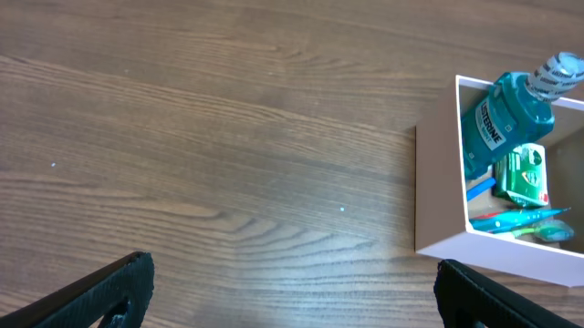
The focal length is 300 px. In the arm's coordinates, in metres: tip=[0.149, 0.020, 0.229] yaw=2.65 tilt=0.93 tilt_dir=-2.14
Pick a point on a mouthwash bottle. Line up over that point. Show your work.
Mouthwash bottle: at (509, 119)
Going straight down, the gripper lands at: (267, 300)
Offset right in the picture ~ 0.223 m
Offset up in the picture ~ 0.157 m
Picture right, in the arm's axes = (cos(yaw), sin(yaw)) = (cos(2.65), sin(2.65)) = (-0.882, 0.472)
Picture up, in the arm's axes = (-sin(yaw), cos(yaw)) = (-0.472, -0.882)
Move = offset right * picture right + offset up * picture up = 0.223 * (-0.882, 0.472) + 0.157 * (-0.472, -0.882) = (-0.271, -0.033) m
New position = tip + move = (0.149, 0.020) + (-0.271, -0.033) = (-0.122, -0.013) m
Length of the move = sqrt((-0.271)**2 + (-0.033)**2) = 0.273 m
Lined up already (within 0.02 m)? 0.273 >= 0.02, so no
